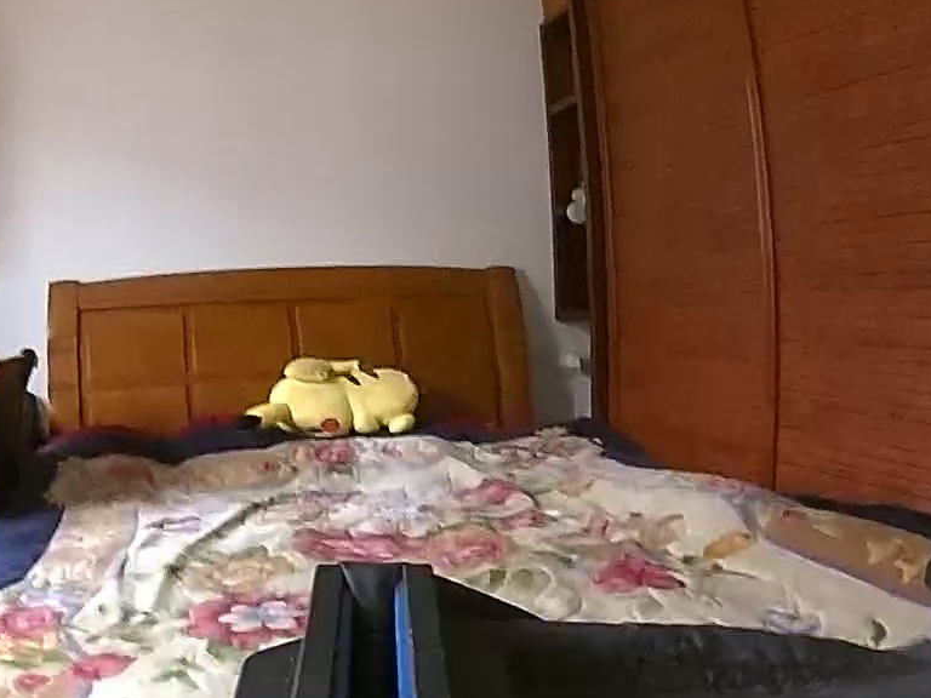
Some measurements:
To tow the wooden headboard at pixel (166, 352) closer to the centre of the photo, which side of it should the rope be tied to, right or left?
Options: right | left
Answer: right
For someone standing behind the camera and looking the same way, is the wooden headboard at pixel (166, 352) to their left or right?
Options: right | left
Answer: left
